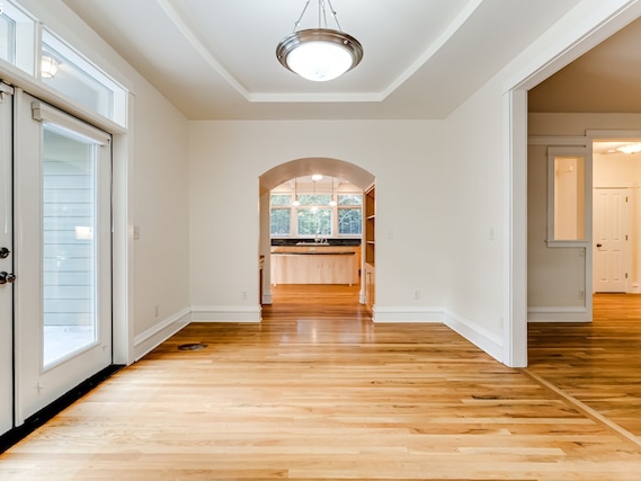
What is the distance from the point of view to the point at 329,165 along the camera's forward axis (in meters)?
5.09

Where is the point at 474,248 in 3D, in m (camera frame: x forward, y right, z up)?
(3.92, 1.74, -0.09)

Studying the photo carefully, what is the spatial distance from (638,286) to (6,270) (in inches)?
382

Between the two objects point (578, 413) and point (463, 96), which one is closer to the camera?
point (578, 413)

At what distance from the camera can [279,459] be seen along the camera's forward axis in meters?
1.83

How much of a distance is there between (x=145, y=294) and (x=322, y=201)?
708 cm

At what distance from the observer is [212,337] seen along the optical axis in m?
4.03

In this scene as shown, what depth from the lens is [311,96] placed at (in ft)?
13.4

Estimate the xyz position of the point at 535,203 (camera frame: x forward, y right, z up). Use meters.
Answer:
(4.89, 3.00, 0.52)

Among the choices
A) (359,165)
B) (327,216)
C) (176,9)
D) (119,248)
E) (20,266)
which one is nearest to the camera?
(20,266)

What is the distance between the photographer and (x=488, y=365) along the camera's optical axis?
323cm

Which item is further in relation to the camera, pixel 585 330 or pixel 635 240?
pixel 635 240

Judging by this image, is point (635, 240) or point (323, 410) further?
point (635, 240)

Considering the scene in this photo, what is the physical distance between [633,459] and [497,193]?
2.25m

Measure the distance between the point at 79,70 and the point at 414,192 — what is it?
3.90 m

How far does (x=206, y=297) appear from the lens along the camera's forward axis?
4.74 m

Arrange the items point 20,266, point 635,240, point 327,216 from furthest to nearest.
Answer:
point 327,216 → point 635,240 → point 20,266

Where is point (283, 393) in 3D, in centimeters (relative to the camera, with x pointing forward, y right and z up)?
(260, -28, -116)

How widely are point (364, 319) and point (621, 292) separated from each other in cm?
590

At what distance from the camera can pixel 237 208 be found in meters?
4.74

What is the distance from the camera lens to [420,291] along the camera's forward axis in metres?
4.80

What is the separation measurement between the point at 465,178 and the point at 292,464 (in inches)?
142

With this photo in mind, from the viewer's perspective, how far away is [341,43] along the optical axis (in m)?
2.17
